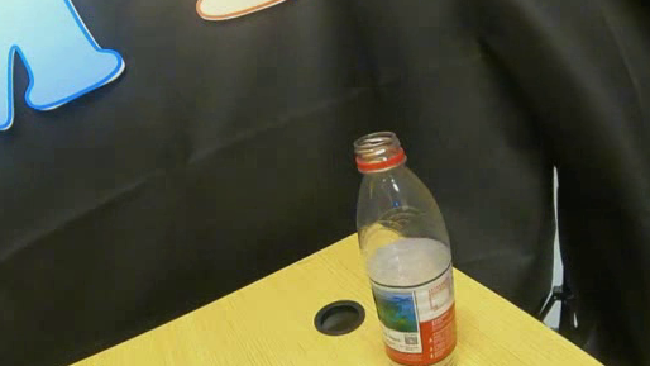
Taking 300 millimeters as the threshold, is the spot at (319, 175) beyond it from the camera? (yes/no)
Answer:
Yes.
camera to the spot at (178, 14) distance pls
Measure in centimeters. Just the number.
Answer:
50.5
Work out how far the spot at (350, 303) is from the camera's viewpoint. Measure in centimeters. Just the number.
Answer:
41.4
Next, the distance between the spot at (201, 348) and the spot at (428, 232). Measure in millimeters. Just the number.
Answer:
296
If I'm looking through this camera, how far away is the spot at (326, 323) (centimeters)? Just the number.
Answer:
39.0
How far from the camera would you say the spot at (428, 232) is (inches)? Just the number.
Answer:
9.9
